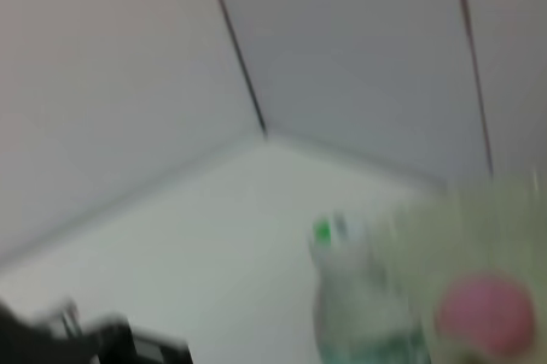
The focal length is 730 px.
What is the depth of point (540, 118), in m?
0.560
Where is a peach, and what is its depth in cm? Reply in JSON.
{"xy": [483, 311], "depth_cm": 47.8}
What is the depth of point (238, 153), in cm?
91.6
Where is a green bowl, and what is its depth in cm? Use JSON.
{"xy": [542, 236], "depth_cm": 57.2}
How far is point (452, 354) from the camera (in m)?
0.491
